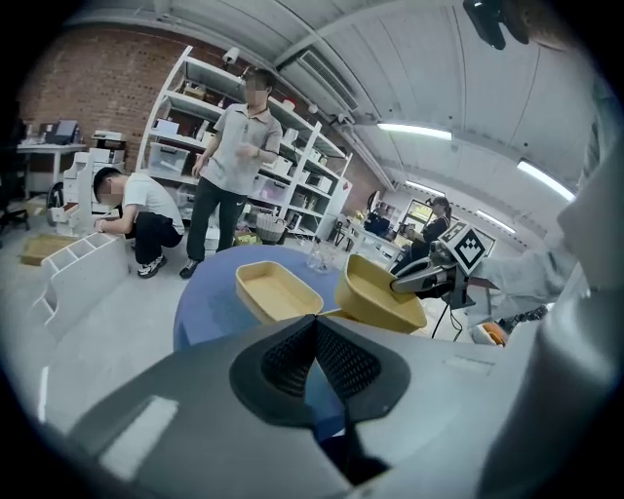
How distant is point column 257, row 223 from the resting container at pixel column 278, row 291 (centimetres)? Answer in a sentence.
The direct distance between the resting container at pixel column 278, row 291 and point column 257, row 223 works out to 164.4 centimetres.
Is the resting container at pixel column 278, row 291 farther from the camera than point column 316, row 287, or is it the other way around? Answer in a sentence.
Of the pair the resting container at pixel column 278, row 291 and point column 316, row 287, the one farther out is point column 316, row 287.
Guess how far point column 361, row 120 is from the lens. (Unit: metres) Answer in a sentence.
The camera is separated from point column 361, row 120 by 2.381 metres.
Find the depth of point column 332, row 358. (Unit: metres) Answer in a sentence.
In camera coordinates, point column 332, row 358 has a depth of 0.080 metres.
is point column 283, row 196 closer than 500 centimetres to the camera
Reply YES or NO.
YES
